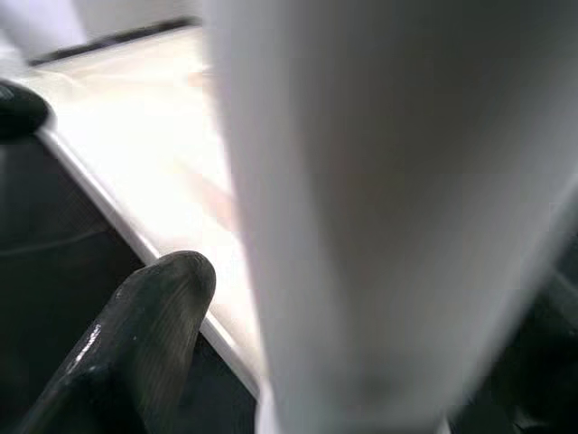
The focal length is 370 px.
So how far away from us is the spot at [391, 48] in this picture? 75 millimetres
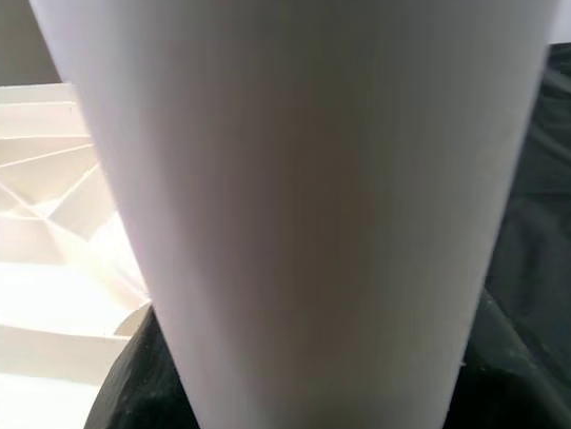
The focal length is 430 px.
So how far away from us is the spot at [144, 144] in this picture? 47 millimetres
